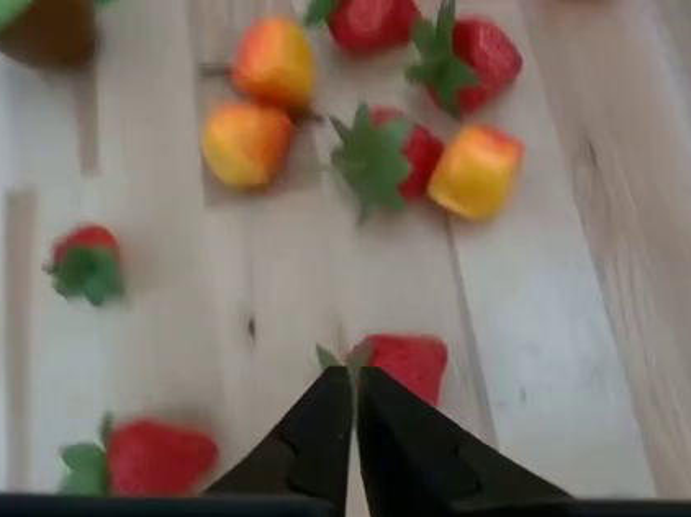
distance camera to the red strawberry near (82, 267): 19.2 cm
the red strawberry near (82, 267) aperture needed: 2.6 cm
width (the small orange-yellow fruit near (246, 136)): 3.0 cm
